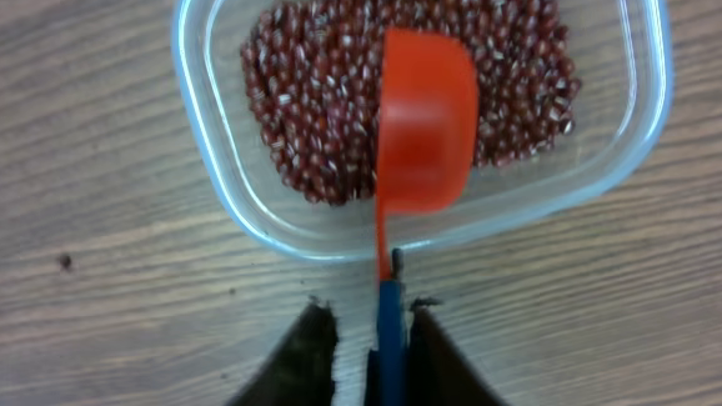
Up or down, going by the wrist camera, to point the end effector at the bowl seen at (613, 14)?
Up.

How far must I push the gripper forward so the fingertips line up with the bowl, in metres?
0.147 m.

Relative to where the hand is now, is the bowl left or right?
Right.

